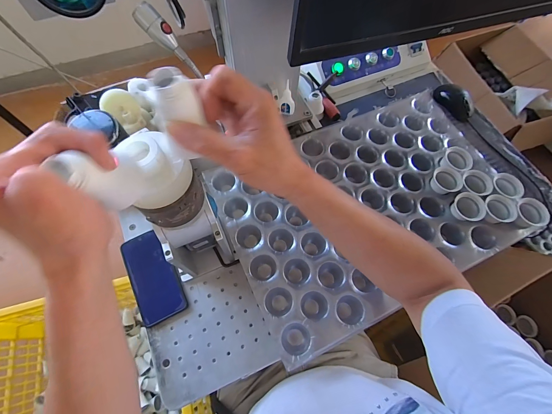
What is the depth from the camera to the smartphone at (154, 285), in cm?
48.2
